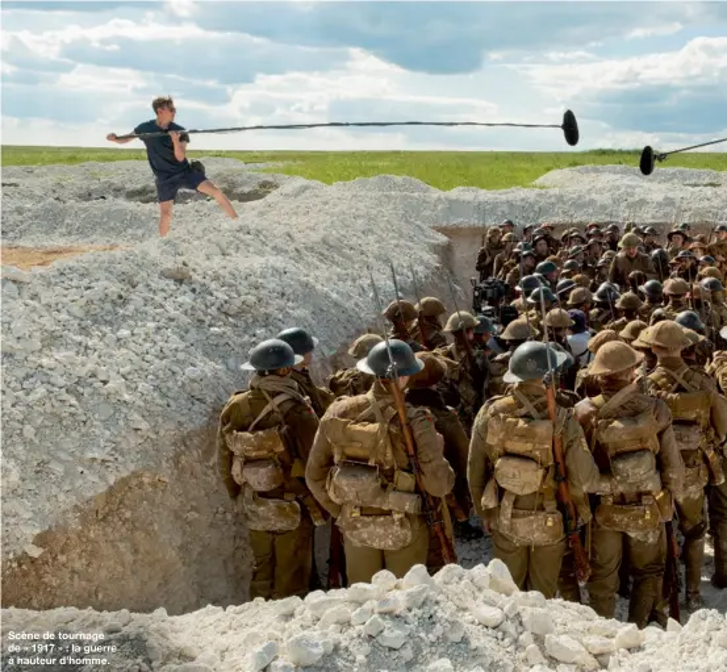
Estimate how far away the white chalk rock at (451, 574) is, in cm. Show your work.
Endpoints: (433, 579), (466, 570)
Actual size ≈ 20.3 cm
Size in the image = sqrt((466 - 433)^2 + (579 - 570)^2) = 34 px
Focal length ≈ 800 px
Distance from the camera = focal length * actual size / size in the image = 800 * 20.3 / 34 = 477.6 cm
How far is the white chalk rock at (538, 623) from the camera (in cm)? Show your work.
Endpoints: (522, 622), (554, 622)
Actual size ≈ 17.9 cm
Size in the image = 554 - 522 = 32 px
Distance from the camera = focal length * actual size / size in the image = 800 * 17.9 / 32 = 447.5 cm
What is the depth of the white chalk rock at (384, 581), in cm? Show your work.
Endpoints: (371, 581), (398, 581)
Actual size ≈ 15.6 cm
Size in the image = 398 - 371 = 27 px
Distance from the camera = focal length * actual size / size in the image = 800 * 15.6 / 27 = 462.2 cm
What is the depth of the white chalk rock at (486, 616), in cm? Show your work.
Endpoints: (472, 612), (503, 620)
Actual size ≈ 18.1 cm
Size in the image = sqrt((503 - 472)^2 + (620 - 612)^2) = 32 px
Distance from the camera = focal length * actual size / size in the image = 800 * 18.1 / 32 = 452.5 cm
